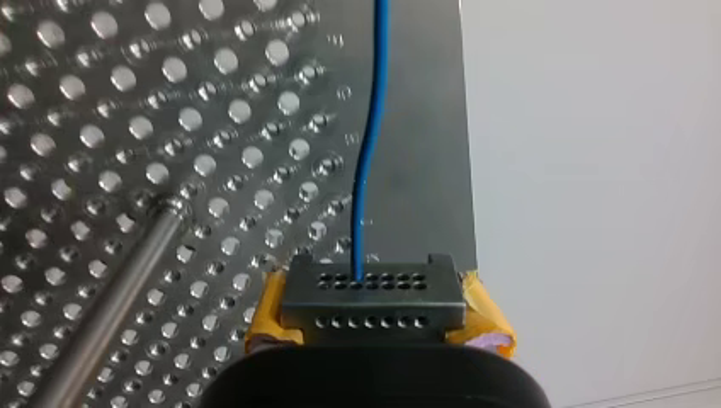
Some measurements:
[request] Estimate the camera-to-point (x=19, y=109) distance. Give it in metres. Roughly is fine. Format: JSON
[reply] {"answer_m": 0.20}
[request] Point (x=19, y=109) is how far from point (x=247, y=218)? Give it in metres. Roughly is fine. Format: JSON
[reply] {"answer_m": 0.10}
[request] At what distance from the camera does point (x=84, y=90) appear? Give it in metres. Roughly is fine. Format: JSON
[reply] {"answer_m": 0.20}
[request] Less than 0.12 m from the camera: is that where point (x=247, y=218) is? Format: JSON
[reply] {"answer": false}
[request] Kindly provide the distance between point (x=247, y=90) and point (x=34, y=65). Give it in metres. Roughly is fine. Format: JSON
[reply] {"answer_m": 0.08}
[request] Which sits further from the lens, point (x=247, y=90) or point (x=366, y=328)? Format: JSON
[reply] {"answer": "point (x=247, y=90)"}
